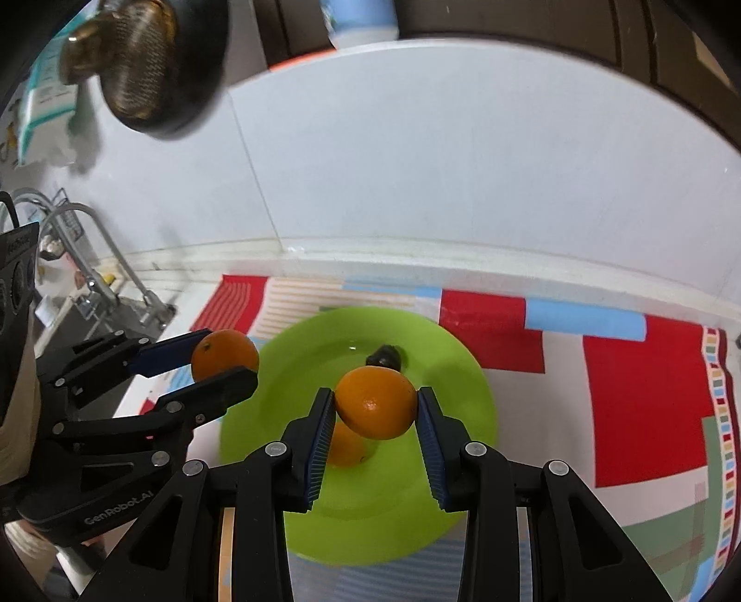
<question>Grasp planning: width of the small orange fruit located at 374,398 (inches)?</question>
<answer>1.3 in</answer>
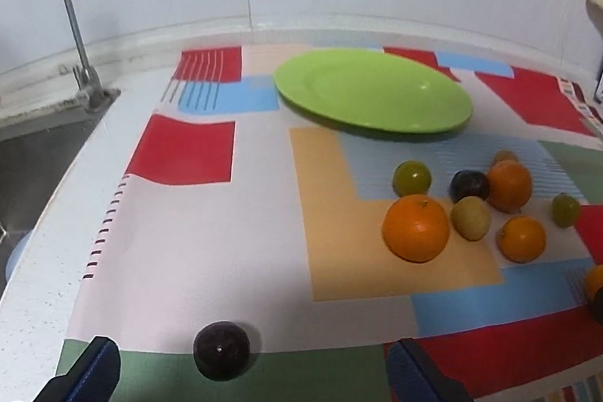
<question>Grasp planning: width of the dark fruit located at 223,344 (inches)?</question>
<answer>1.0 in</answer>
